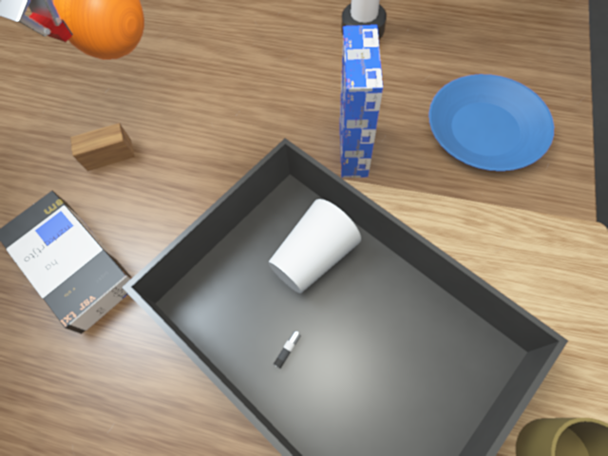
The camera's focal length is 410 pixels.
Input: Which is nearer to us in this shot, the plate at column 491, row 122 or the box at column 65, row 262?
Output: the box
Input: Which is nearer to us in this shot, the cup at column 314, row 245 or the block at column 102, row 147?
Output: the cup
Input: Which is nearer to us in this shot, the point at column 606, row 298 or the point at column 286, row 36?
Output: the point at column 606, row 298
Input: Which is nearer to us in this shot, the point at column 519, row 243 or the point at column 374, row 425?
Output: the point at column 374, row 425
Input: Which is nearer to us in this shot, the point at column 375, row 378 or the point at column 435, row 129?
Output: the point at column 375, row 378
